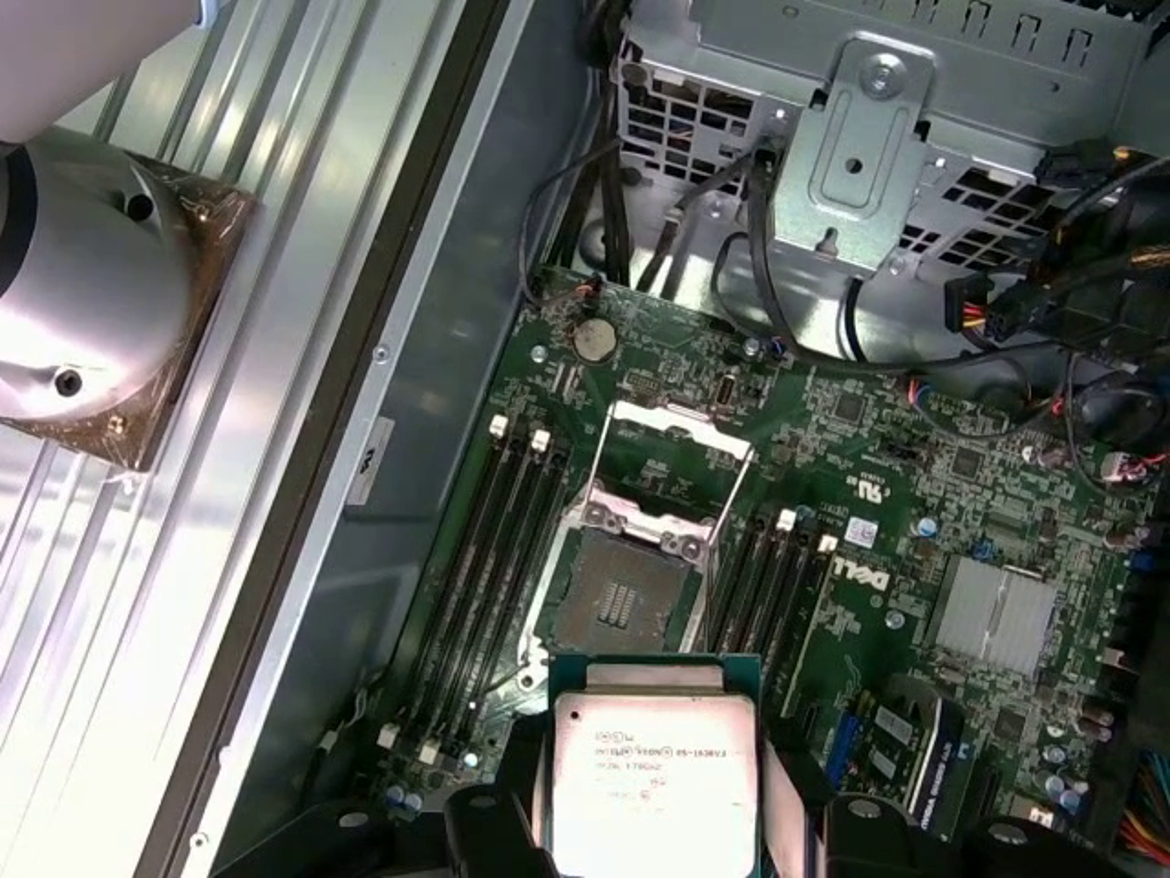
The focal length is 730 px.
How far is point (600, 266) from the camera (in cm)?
36.7
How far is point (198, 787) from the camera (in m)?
0.190
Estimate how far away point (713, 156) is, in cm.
32.6
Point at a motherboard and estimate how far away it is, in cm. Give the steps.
Pixel: (671, 489)
Edges: (441, 528), (1101, 742)
Size in pixels = √((1101 − 441)² + (742 − 528)²) = 694 px
True size ≈ 30.9 cm
Distance from the camera = focal length × true size ÷ size in pixels = 730 × 30.9 ÷ 694 = 32.5 cm
